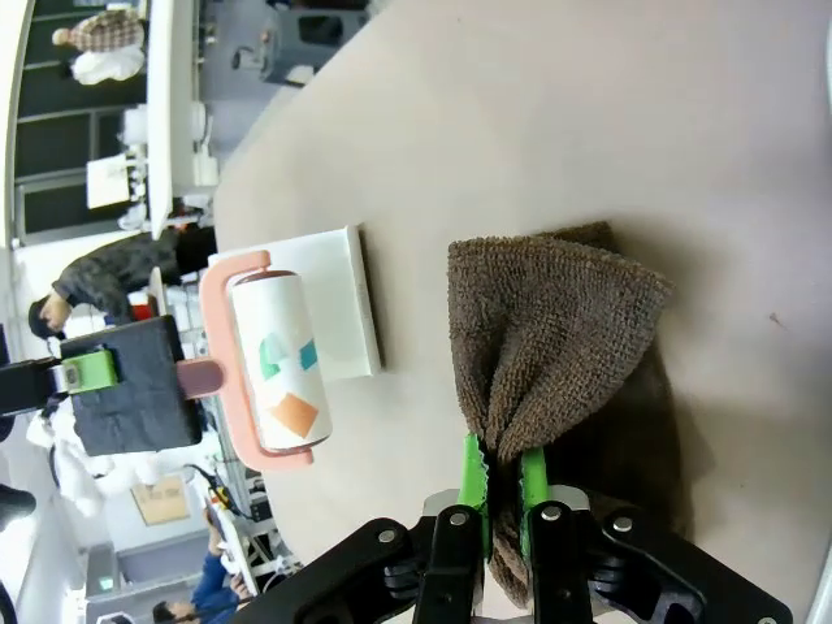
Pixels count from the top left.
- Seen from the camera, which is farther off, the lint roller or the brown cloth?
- the lint roller
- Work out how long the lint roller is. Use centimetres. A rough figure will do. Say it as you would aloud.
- thirteen centimetres
